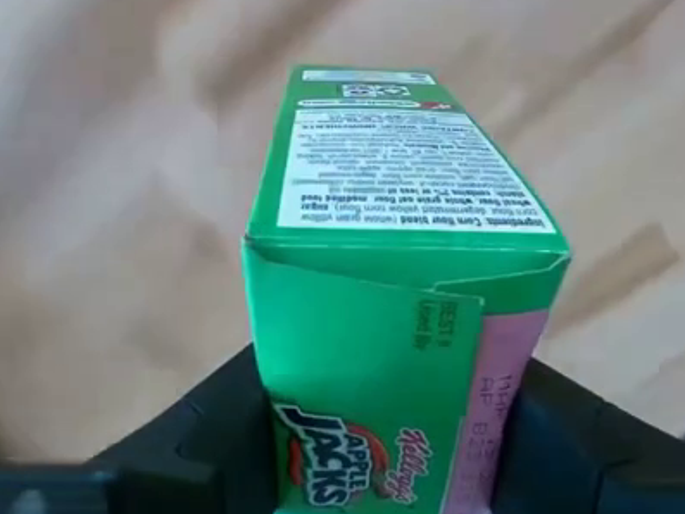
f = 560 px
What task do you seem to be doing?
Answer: I seem to be picking up or holding a small box with the gripper.
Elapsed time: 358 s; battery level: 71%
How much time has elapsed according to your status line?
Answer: 358 s
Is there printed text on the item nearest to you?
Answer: Yes, there is printed text on it.
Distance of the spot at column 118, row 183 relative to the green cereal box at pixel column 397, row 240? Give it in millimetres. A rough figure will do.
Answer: Roughly 223 mm
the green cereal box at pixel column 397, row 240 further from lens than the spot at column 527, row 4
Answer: No
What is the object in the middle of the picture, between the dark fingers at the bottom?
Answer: A small cereal box
